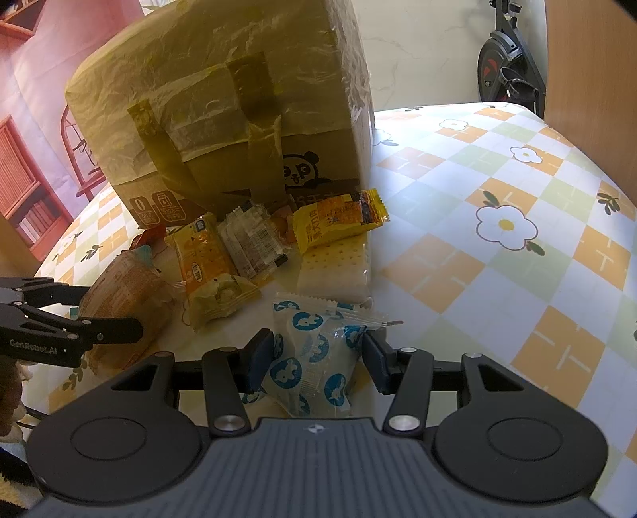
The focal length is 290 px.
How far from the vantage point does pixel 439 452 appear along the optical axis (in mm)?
45

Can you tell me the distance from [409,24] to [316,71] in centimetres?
149.3

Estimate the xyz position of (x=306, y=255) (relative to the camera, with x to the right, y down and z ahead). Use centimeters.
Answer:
(-0.6, -0.6, 20.7)

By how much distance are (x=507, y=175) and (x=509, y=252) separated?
0.367 feet

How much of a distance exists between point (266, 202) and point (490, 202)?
0.199 m

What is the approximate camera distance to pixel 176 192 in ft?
0.891

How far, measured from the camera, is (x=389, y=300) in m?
0.188

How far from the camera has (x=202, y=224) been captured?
0.254 meters

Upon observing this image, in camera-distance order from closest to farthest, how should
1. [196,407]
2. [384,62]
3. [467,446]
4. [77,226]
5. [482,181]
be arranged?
[467,446] < [196,407] < [482,181] < [77,226] < [384,62]

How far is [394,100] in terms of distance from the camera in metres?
1.430

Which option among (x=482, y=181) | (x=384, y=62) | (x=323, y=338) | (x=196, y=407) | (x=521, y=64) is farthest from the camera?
(x=384, y=62)

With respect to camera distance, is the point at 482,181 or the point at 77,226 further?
the point at 77,226

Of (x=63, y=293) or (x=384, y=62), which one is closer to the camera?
(x=63, y=293)

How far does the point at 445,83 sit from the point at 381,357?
1.705 metres

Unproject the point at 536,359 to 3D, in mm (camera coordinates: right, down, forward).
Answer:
(127, 55, 130)

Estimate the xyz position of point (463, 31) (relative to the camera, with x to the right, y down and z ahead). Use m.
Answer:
(0.758, -1.194, 1.035)

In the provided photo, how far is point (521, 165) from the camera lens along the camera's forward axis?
9.82 inches

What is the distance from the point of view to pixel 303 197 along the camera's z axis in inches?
9.82

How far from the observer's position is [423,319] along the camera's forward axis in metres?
0.171

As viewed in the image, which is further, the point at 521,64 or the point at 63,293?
the point at 521,64

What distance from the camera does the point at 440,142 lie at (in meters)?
0.314

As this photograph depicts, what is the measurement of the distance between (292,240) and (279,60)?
5.46 inches

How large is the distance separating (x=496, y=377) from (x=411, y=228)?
171mm
